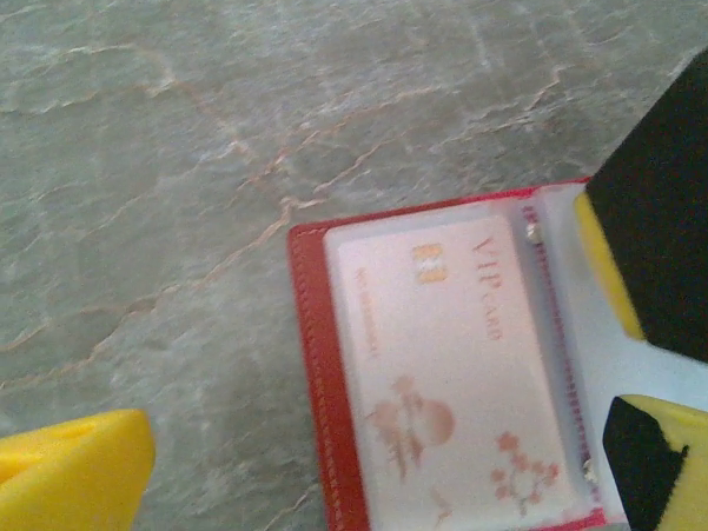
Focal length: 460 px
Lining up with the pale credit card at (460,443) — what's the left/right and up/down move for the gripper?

Right: 2.6 cm, down: 4.3 cm

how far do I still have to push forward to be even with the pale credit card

3.3 cm

